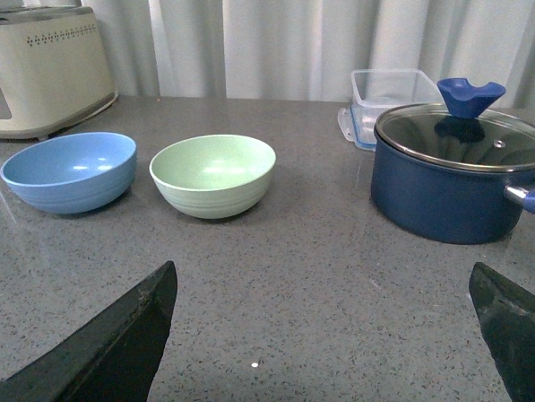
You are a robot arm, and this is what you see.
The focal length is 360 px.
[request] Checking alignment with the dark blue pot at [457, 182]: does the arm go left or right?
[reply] right
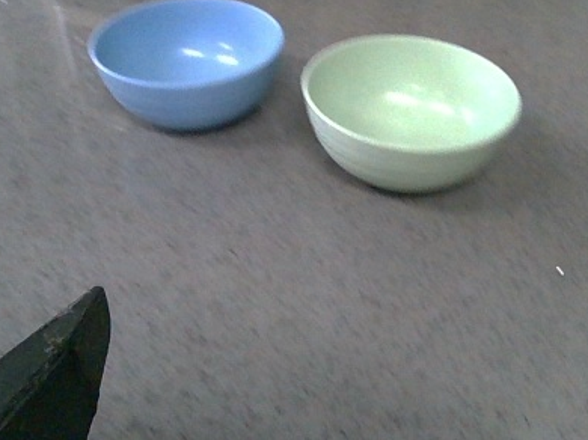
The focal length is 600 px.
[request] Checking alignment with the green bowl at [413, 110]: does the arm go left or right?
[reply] right
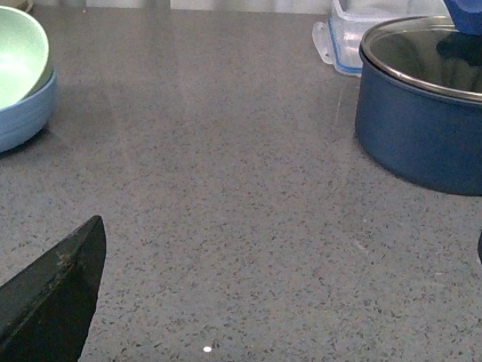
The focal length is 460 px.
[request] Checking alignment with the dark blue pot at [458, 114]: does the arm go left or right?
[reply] right
